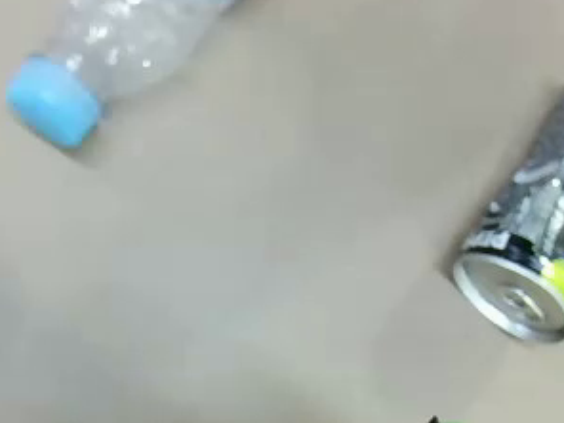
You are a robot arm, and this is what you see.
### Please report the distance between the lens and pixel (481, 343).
about 27.5 cm

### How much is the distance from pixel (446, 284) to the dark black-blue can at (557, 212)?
about 5.6 cm

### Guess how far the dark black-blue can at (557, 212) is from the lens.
about 24.5 cm

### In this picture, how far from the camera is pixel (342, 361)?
about 26.0 cm

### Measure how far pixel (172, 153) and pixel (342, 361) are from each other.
about 10.2 cm

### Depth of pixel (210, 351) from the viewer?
about 24.9 cm

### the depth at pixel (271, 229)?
about 26.4 cm

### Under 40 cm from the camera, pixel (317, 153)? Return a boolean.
true

